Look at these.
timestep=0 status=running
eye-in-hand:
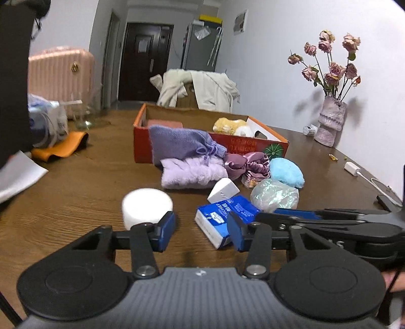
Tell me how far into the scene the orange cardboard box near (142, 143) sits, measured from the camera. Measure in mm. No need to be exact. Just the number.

326

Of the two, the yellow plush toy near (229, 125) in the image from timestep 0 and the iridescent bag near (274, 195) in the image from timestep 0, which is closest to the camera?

iridescent bag

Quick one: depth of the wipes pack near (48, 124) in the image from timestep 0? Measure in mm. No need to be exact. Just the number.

360

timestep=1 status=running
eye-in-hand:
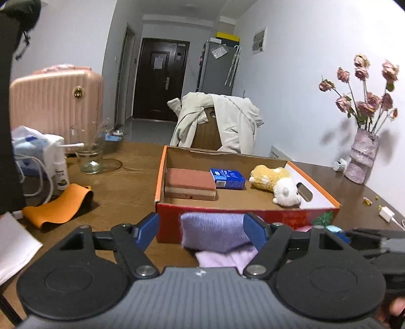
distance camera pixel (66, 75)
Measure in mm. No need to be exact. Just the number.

339

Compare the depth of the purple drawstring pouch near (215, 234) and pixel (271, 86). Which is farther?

pixel (271, 86)

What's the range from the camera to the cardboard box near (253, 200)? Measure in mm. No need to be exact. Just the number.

395

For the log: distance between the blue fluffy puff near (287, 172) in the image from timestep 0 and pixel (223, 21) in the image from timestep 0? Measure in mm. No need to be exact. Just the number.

3171

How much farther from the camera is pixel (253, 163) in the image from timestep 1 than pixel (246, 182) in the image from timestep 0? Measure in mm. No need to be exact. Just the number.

134

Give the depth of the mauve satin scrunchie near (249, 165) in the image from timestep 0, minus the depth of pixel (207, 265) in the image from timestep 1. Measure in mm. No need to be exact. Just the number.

152

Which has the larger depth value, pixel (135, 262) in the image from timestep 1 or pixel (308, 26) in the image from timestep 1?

pixel (308, 26) in the image from timestep 1

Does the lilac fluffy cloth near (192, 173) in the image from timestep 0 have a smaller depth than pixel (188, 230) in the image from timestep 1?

No

